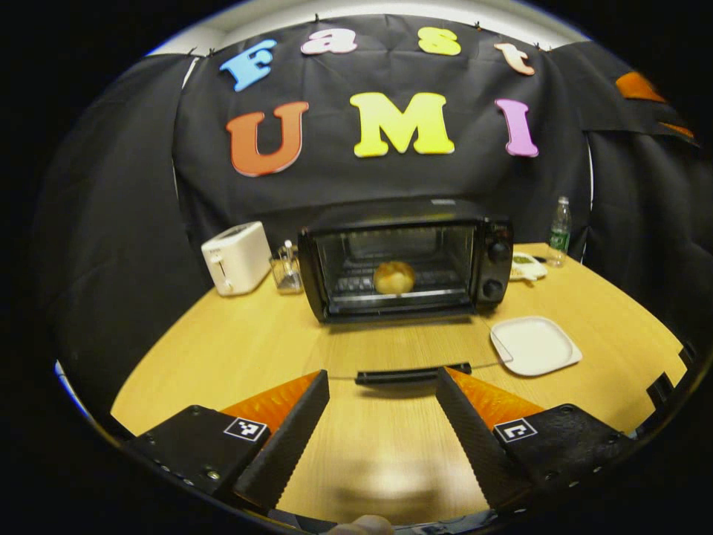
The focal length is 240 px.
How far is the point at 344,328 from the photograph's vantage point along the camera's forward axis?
15.84 inches

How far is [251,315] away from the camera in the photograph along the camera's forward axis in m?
0.471

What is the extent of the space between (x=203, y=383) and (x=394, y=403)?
30.8 cm

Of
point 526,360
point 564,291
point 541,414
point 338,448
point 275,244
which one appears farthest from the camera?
point 275,244

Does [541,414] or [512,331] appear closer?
[541,414]

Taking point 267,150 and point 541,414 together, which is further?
point 267,150

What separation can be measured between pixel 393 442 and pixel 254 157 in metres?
0.891

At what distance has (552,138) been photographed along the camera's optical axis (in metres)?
0.554

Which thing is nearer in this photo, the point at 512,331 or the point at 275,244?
the point at 512,331

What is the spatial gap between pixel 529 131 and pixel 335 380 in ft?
3.416

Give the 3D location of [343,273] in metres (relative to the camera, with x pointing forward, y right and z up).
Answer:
(0.493, -0.027, -0.013)

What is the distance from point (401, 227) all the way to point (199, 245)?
32.59 inches

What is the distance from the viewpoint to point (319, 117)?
2.045 feet

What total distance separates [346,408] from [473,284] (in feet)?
0.934

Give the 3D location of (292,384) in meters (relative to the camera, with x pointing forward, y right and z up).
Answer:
(0.121, -0.040, -0.077)

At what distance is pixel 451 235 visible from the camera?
44.0cm

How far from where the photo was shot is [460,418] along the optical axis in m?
0.088

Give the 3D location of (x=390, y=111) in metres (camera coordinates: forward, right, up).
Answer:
(0.609, 0.088, 0.580)

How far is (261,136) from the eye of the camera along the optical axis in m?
0.645

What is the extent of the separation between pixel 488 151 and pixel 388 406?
0.855 metres

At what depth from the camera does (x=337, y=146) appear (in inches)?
25.99

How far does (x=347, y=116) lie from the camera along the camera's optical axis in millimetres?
621

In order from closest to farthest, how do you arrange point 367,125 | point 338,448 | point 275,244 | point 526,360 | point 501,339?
1. point 338,448
2. point 526,360
3. point 501,339
4. point 367,125
5. point 275,244
